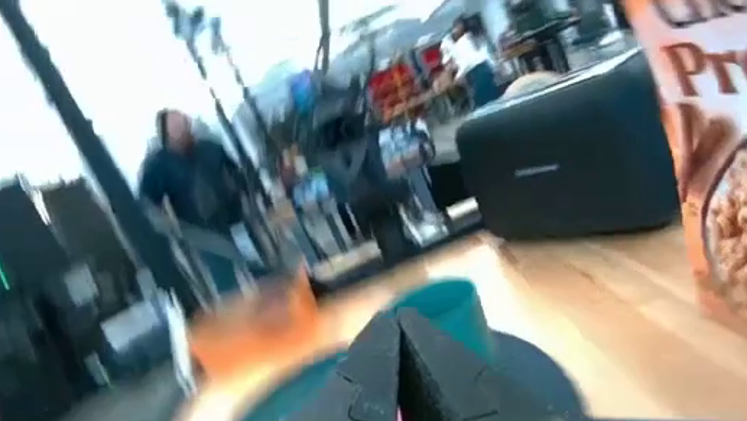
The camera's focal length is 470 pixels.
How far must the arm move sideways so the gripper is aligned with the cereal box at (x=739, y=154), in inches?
right by 8.7 inches
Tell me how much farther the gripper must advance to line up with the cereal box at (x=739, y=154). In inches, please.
7.1 inches
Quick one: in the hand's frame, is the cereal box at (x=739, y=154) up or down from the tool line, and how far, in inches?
up by 0.6 inches
